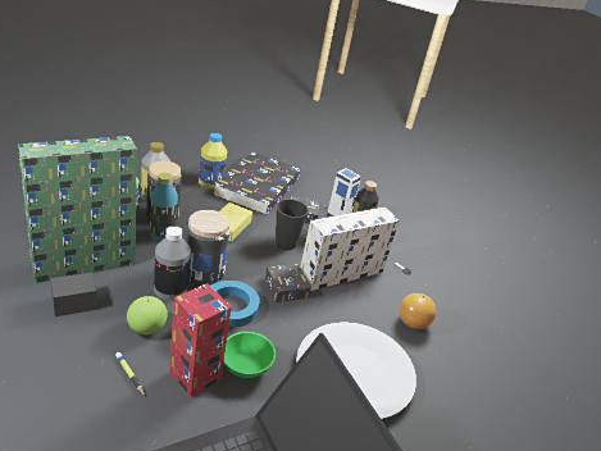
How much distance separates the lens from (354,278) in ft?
4.37

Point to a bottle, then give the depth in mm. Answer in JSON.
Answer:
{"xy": [212, 162], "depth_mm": 1502}

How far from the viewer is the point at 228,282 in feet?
4.01

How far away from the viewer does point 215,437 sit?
3.062 feet

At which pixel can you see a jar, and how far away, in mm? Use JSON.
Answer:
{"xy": [208, 246], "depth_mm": 1166}

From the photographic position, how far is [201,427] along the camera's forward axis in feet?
3.14

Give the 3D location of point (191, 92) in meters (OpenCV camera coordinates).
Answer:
(-0.391, -0.478, 2.044)

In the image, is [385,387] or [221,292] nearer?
[385,387]

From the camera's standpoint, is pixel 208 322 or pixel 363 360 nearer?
pixel 208 322

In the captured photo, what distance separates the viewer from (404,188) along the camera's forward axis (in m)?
1.74

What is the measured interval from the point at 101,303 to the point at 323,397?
0.52 meters

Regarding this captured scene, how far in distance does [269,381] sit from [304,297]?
242mm

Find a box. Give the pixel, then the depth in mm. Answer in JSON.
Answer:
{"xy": [347, 246], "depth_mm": 1250}

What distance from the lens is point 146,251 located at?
129.6cm

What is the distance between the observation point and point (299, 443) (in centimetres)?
89.3

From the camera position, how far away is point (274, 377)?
1.07m

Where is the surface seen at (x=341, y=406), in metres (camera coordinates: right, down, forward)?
(0.062, 0.272, 0.853)

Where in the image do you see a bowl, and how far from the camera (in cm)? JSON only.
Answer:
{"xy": [249, 354], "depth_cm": 109.6}

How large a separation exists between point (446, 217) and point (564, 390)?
0.62 m

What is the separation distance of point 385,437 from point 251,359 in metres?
0.37
